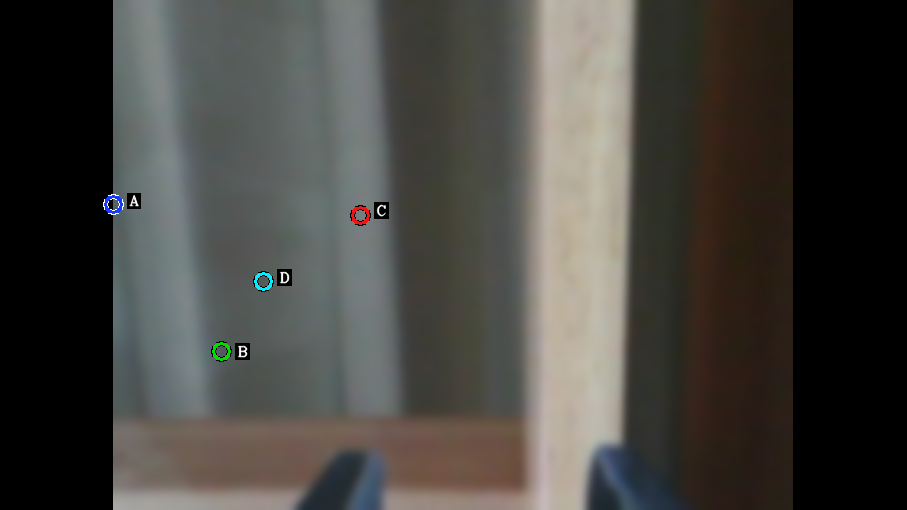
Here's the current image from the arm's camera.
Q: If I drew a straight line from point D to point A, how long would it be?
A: 11.0 cm
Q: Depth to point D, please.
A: 64.6 cm
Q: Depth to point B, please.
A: 64.1 cm
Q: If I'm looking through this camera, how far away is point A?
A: 63.2 cm
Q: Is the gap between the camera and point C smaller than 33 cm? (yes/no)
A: No
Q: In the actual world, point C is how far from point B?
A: 13.5 cm
